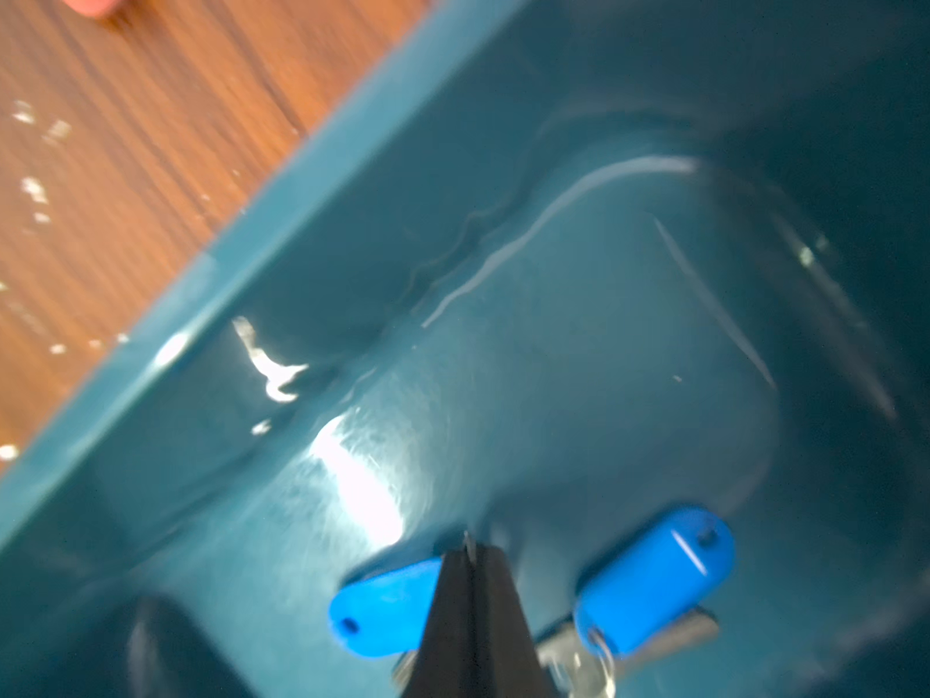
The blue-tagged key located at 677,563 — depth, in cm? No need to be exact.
11 centimetres.
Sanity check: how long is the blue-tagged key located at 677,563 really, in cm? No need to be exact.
5 centimetres.
